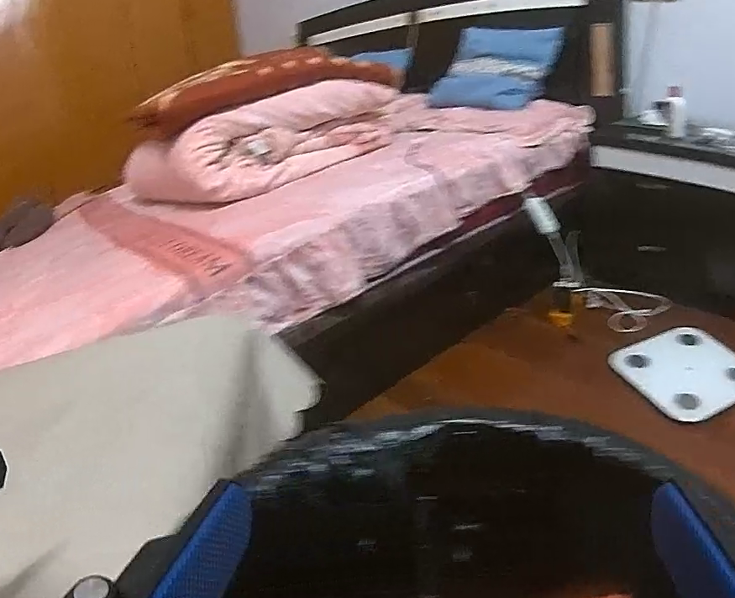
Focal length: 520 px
Q1. Quick one: the spot at pixel (104, 468) or the spot at pixel (464, 222), which is farther out from the camera?
A1. The spot at pixel (464, 222)

Q2. I want to know how far the spot at pixel (387, 42) is from the camera. I need it in cm.
A2. 216.6cm

Q3. How far away from the viewer does the spot at pixel (466, 464) sit (cm)?
A3. 29.5cm

Q4. Guess how far the spot at pixel (100, 45) is from the lens. I need it in cm.
A4. 269.6cm

Q5. In the actual world, the spot at pixel (464, 222) is how far from the spot at pixel (580, 414) (cm)?
A5. 54.2cm

Q6. How far away from the viewer does the spot at pixel (580, 414) sit (cm)?
A6. 98.1cm

Q7. Camera-to-spot at pixel (685, 378) range (cm)?
A7. 97.3cm

